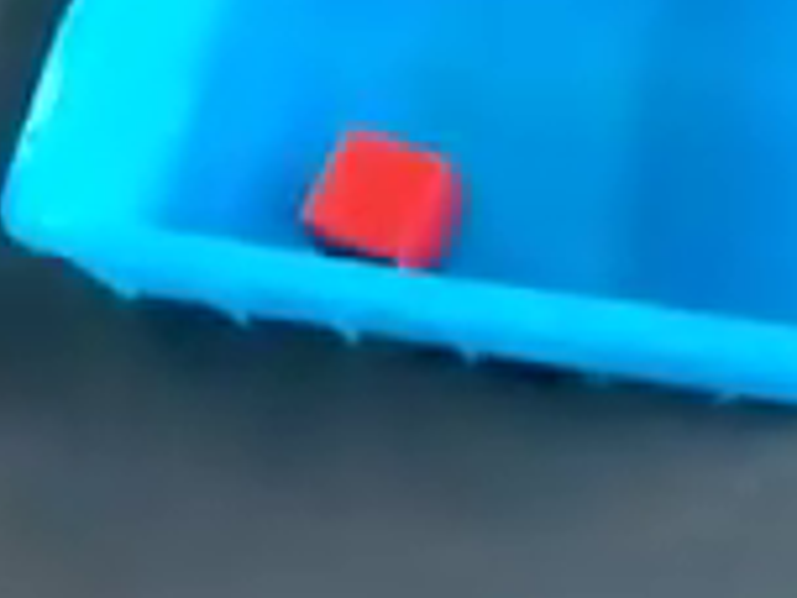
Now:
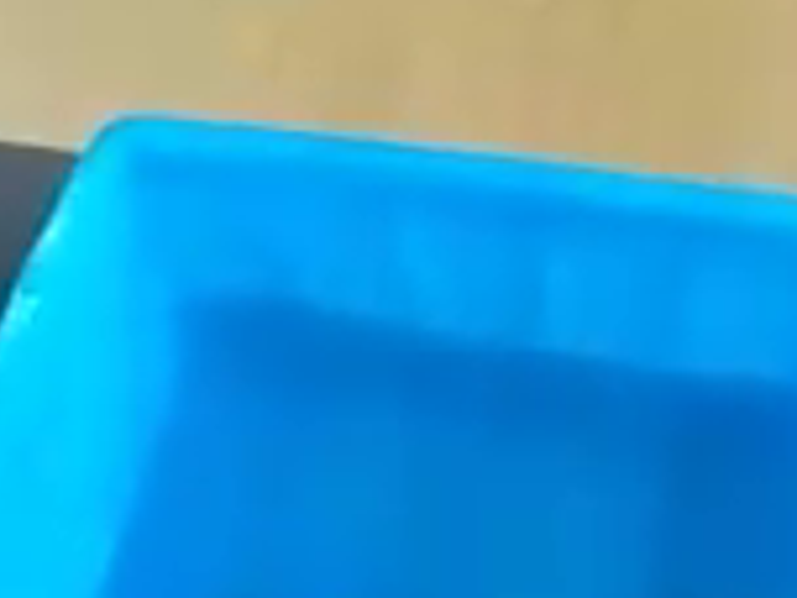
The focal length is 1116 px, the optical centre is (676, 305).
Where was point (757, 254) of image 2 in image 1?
out of view
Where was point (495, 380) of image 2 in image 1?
out of view
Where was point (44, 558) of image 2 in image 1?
[151, 67]
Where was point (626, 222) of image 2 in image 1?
out of view
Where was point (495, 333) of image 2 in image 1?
out of view
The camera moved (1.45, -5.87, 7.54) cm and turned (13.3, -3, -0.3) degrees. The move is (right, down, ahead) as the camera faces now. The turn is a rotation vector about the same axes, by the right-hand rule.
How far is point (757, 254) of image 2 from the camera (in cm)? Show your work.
Match in image 1: out of view, so can't triangulate
Estimated depth ≈ 23.2 cm
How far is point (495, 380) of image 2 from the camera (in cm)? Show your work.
Match in image 1: out of view, so can't triangulate
Estimated depth ≈ 28.0 cm
